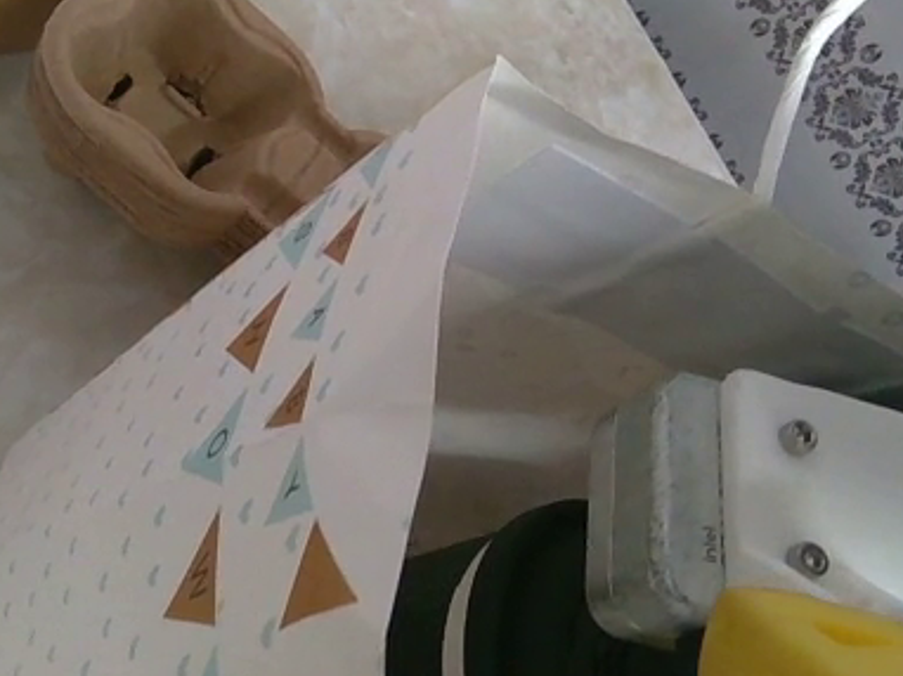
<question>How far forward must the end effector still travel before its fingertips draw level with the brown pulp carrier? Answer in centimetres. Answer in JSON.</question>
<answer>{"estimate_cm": 32.1}</answer>
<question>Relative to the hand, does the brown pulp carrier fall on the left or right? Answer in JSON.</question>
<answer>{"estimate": "left"}</answer>
